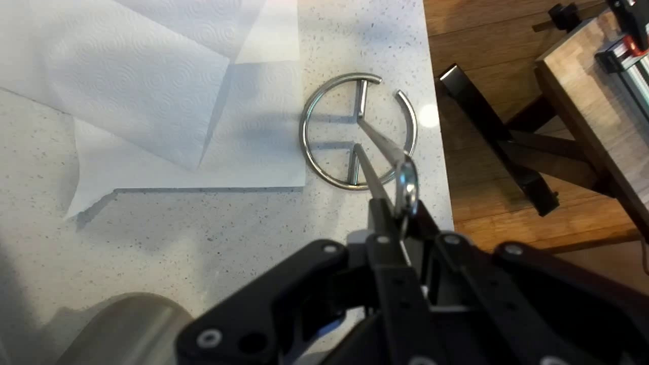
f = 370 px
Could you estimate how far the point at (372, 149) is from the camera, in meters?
It's roughly 0.443 m from the lens.

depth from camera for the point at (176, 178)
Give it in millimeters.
439 mm or so.

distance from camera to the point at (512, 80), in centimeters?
130.8 cm or so.

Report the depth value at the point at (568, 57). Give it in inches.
Around 23.2 in.

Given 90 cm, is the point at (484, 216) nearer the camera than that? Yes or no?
No.

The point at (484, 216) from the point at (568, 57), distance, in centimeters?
~91.8 cm

